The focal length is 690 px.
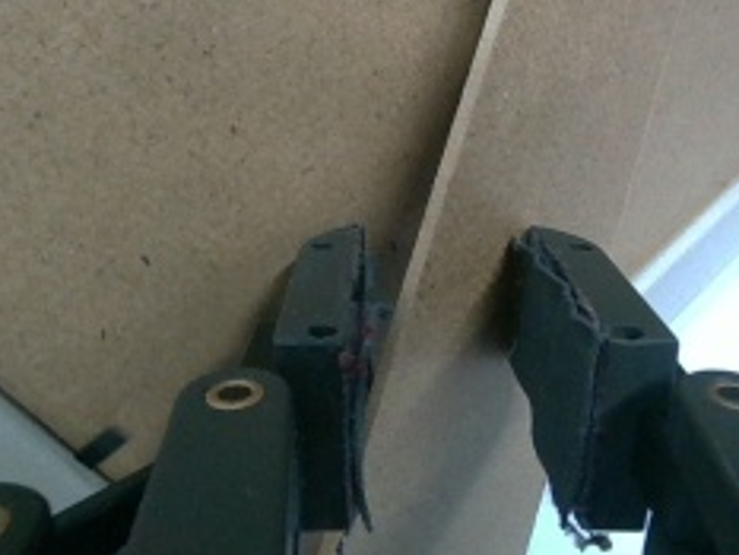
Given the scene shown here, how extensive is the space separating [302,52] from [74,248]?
0.046 metres

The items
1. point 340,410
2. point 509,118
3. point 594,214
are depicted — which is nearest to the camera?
point 340,410

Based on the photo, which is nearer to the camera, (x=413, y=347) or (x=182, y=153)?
(x=413, y=347)

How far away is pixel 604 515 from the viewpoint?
0.079 m

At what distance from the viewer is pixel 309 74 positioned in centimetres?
10.9

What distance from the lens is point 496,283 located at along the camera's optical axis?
102 mm

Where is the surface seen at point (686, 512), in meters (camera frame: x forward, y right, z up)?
(0.068, 0.032, -0.023)

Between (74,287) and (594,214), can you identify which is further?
(594,214)

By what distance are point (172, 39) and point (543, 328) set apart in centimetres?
7.3

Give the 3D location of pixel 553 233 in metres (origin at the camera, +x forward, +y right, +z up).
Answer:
(0.099, 0.027, 0.006)

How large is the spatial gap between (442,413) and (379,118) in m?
0.051

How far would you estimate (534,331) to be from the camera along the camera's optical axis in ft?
0.302

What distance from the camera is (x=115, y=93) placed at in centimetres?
10.7

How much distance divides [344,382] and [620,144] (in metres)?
0.084

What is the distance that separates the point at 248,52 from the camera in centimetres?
10.5

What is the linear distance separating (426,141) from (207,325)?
5.0 cm

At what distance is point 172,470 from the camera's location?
6.0 cm

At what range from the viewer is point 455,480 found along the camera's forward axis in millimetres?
105

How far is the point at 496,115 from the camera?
97 millimetres

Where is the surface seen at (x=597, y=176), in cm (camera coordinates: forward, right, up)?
(12.6, 4.2, 1.9)

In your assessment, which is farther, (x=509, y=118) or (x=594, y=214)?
(x=594, y=214)

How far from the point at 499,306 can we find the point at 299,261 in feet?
0.102

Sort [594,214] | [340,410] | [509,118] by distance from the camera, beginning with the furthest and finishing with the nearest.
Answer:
[594,214]
[509,118]
[340,410]
